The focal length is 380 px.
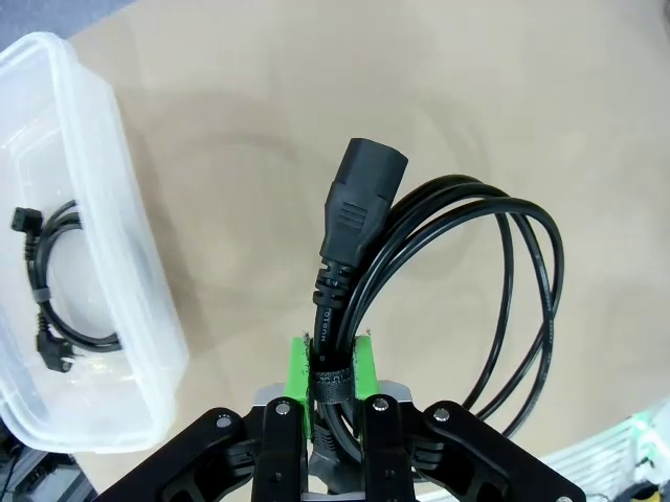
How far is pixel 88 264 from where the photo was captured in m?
0.317

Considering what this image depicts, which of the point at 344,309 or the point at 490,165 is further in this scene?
the point at 490,165

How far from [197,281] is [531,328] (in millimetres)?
327

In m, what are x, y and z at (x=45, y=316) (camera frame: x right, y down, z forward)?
(-0.296, 0.061, 0.305)

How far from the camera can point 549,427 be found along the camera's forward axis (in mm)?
362

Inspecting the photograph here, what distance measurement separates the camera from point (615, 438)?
1.751 ft

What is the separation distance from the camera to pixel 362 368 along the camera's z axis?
0.126 metres

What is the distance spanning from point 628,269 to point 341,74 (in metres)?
0.359

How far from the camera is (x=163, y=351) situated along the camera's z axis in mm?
276

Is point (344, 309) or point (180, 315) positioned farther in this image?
point (180, 315)

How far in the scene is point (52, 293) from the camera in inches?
12.71

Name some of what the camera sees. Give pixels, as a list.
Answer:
- coiled cable (361, 209)

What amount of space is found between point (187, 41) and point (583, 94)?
38.5cm

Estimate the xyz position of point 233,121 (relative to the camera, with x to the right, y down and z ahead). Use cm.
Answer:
(-8.7, -11.8, 30.8)

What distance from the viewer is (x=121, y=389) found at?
34.9 cm

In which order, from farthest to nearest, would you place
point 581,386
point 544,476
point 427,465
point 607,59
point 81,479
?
1. point 81,479
2. point 581,386
3. point 607,59
4. point 427,465
5. point 544,476

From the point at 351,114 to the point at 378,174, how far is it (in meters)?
0.198

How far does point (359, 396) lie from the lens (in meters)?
0.113
